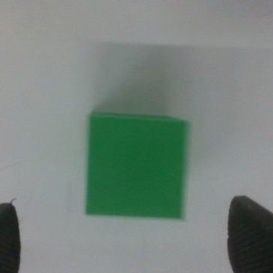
How far forward, along the gripper's axis, is the green cube at x=135, y=165 from the tips of the jaws? No need to be exact. Tell me briefly. Answer: Looks like 0.05 m.
